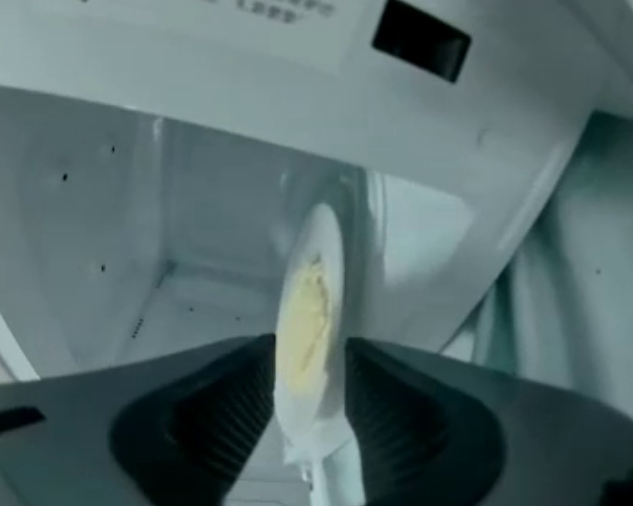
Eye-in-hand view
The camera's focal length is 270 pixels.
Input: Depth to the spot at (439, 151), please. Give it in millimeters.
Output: I'd estimate 68mm.
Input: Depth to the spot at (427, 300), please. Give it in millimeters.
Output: I'd estimate 113mm.
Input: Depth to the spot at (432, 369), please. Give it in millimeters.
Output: I'd estimate 75mm.
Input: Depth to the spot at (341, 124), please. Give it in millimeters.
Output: I'd estimate 62mm.
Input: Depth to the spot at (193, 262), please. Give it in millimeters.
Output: I'd estimate 382mm.
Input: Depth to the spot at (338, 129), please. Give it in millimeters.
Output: I'd estimate 63mm.
